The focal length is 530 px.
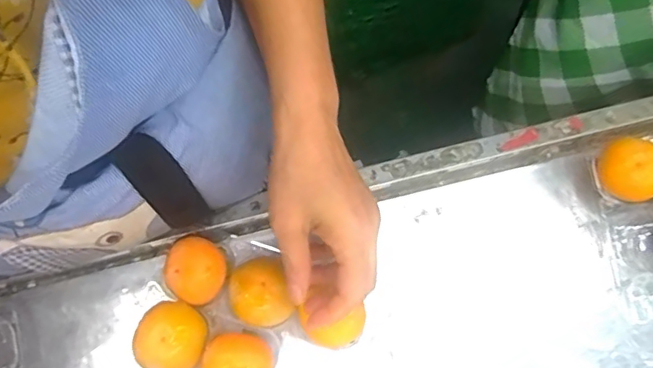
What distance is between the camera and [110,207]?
32.6 centimetres

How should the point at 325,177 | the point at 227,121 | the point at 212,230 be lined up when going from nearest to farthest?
the point at 325,177 → the point at 227,121 → the point at 212,230

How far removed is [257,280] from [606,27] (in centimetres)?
38.7

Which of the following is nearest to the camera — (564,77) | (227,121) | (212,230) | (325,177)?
(325,177)

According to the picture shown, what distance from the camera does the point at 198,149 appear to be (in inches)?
13.65

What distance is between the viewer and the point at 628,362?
382 mm

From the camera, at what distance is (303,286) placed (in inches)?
13.40

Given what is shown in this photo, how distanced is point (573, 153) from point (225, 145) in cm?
29.3

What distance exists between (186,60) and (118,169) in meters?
0.084

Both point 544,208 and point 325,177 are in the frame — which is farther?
point 544,208

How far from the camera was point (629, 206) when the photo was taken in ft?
1.397

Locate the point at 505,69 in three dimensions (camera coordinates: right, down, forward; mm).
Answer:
(213, -137, 639)

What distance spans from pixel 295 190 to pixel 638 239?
0.943ft

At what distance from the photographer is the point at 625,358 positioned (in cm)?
38.3

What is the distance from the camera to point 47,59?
0.592ft

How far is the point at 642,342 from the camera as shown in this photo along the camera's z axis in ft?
1.285

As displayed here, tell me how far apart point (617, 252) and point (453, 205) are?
0.430 feet

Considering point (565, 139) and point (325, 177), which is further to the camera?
point (565, 139)

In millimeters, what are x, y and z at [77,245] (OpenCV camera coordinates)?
(-162, 39, 335)

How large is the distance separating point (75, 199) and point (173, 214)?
0.228 feet

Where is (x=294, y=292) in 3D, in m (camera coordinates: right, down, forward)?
(-0.021, 0.070, 0.340)

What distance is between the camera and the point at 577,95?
56.1 centimetres

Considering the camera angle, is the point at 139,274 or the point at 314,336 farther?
the point at 139,274
